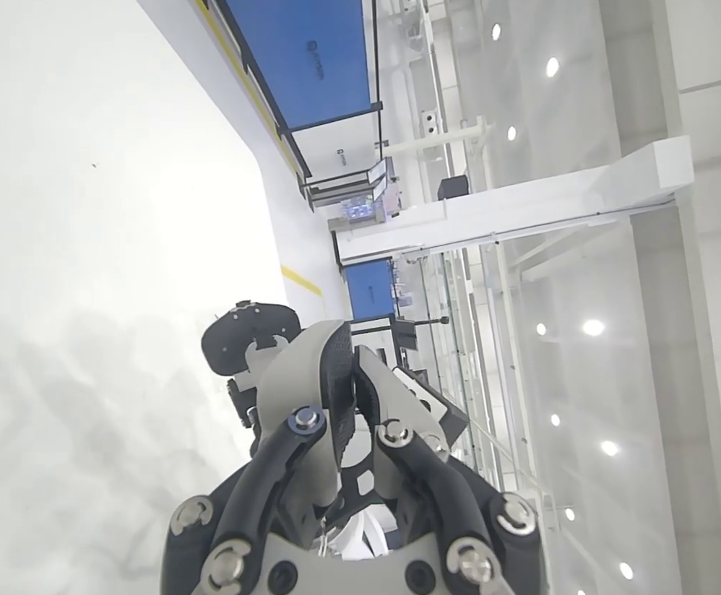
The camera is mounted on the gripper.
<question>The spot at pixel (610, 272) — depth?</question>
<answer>The depth is 2.98 m.</answer>
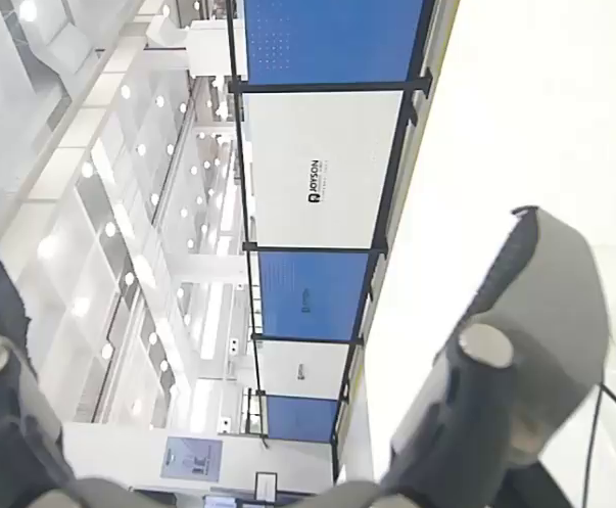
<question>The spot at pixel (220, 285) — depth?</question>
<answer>The depth is 7.33 m.</answer>
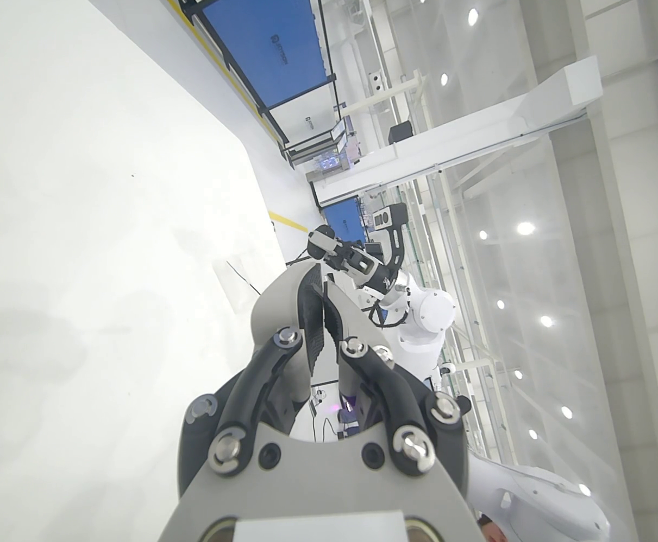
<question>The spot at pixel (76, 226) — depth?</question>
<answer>The depth is 0.21 m.</answer>
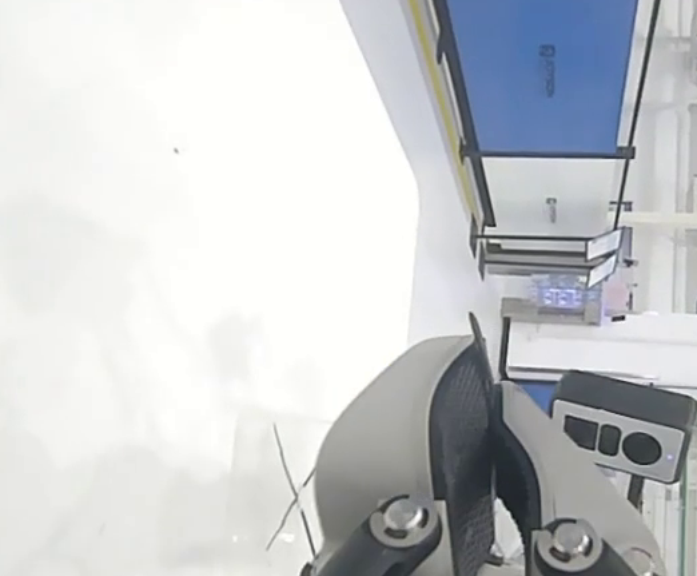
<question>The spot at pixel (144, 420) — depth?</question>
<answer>The depth is 0.32 m.</answer>
